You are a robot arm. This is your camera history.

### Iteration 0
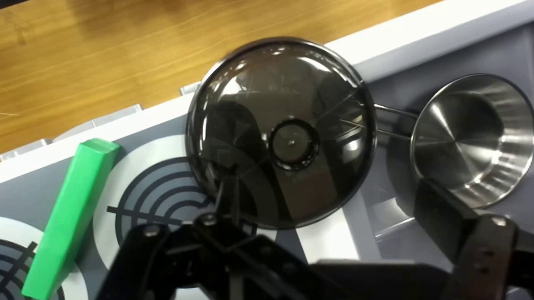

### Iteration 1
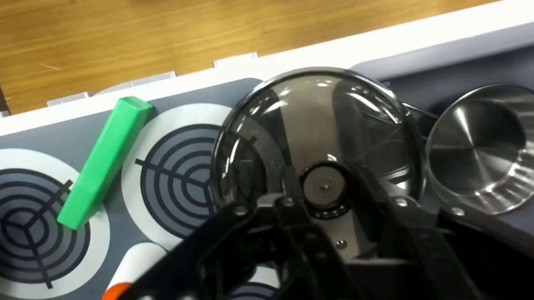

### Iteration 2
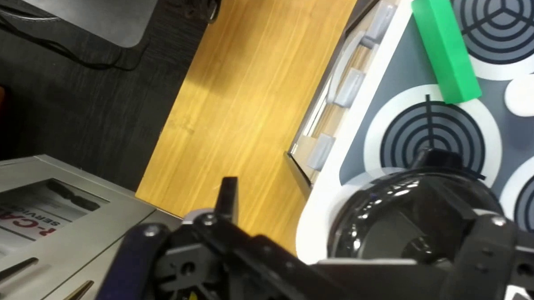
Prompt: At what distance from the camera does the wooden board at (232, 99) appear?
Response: 81.6 centimeters

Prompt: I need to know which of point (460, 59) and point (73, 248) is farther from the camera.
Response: point (73, 248)

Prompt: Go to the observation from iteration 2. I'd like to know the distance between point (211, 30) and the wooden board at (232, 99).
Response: 17.6 centimeters

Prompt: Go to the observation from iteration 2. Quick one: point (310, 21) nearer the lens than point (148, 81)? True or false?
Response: true

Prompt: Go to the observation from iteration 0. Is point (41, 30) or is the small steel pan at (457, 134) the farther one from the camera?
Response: point (41, 30)

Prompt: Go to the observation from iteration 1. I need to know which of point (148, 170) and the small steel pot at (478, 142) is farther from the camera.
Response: the small steel pot at (478, 142)

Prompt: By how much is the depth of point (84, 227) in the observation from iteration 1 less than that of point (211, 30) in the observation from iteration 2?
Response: 56.0 centimeters

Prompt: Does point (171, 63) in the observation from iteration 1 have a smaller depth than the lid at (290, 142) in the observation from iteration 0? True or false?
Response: false

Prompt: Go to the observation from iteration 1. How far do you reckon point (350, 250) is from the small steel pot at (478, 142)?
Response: 20.2 centimeters

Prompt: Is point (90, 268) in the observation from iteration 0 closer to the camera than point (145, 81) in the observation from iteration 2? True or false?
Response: true

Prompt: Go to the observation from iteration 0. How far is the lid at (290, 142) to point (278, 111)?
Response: 2.1 centimeters

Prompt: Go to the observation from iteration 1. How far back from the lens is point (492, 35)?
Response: 21.4 centimeters

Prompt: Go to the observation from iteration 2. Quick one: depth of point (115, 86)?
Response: 120.6 centimeters

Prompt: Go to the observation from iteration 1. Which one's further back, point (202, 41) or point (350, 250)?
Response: point (202, 41)

